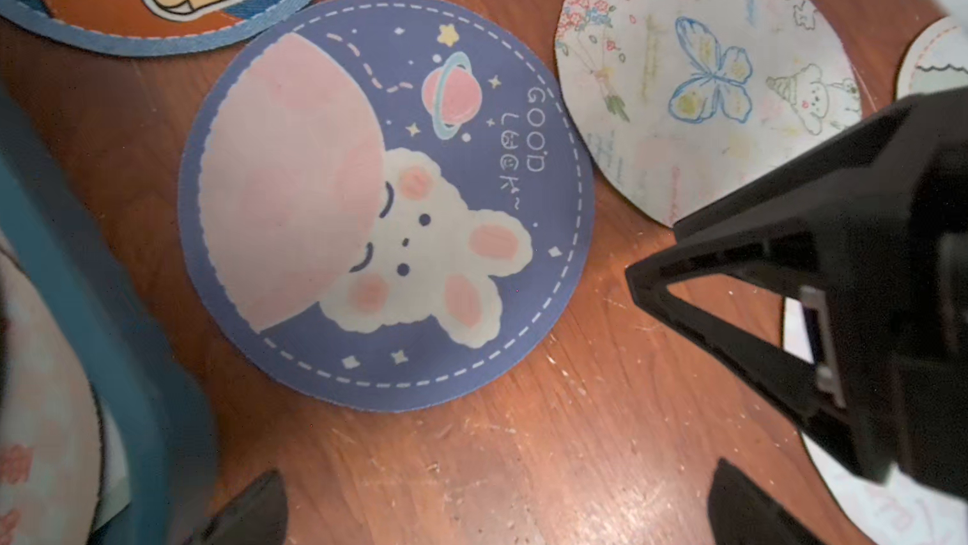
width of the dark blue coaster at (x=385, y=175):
18 centimeters.
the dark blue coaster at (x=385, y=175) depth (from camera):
19 centimeters.
